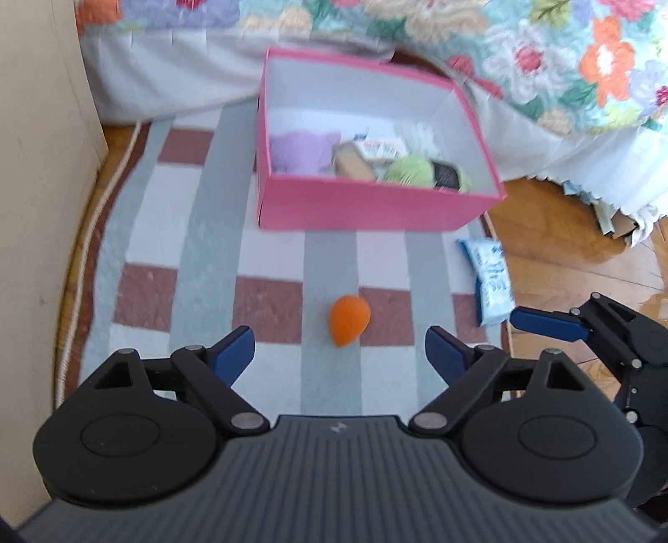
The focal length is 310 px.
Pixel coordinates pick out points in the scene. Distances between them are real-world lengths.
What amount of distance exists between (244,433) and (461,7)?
451 millimetres

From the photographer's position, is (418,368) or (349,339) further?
(418,368)

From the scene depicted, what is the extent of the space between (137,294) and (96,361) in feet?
0.282

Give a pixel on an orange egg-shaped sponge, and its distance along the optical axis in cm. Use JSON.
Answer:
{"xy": [349, 319], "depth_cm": 30.6}

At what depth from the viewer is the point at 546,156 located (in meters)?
0.441

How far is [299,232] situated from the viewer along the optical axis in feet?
1.191

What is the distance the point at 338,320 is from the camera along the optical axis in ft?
1.016

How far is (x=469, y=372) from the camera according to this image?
0.079 metres

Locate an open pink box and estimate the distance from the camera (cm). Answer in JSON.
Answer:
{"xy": [375, 205], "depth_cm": 32.4}

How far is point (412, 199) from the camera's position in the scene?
0.320m

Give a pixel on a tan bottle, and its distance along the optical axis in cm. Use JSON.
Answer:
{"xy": [353, 163], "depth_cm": 38.5}

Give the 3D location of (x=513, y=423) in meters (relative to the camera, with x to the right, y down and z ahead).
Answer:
(0.039, 0.036, 0.054)

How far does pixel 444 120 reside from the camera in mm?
439

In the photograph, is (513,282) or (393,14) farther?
(513,282)

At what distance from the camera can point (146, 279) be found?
0.938 ft

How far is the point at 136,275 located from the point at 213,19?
13.04 inches

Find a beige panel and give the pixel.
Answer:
(37, 166)

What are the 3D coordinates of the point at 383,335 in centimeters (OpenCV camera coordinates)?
(5.4, 8.6, 34.4)

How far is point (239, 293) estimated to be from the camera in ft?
1.029

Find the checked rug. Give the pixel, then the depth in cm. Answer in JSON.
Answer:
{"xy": [166, 250], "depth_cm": 30.5}

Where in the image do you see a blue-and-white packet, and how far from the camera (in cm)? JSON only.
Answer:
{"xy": [493, 284], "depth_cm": 39.8}

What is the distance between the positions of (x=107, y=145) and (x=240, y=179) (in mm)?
213

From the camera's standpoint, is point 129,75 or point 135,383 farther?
point 129,75
